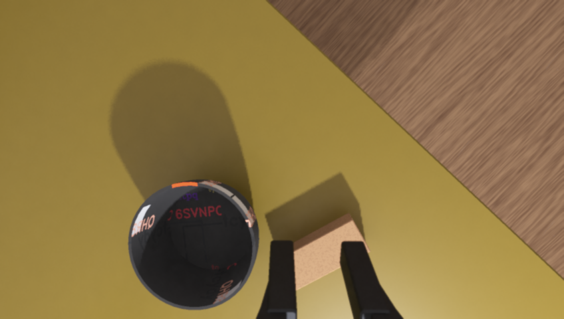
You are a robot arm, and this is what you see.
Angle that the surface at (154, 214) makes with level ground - 82°
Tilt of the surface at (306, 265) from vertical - 90°
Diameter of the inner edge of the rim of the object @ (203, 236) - 105 millimeters
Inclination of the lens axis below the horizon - 84°
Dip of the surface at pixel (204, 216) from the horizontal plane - 0°
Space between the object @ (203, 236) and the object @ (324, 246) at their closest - 19 millimeters
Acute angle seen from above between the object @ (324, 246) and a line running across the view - 30°
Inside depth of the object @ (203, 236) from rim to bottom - 62 millimeters
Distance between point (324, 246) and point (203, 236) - 125 millimeters
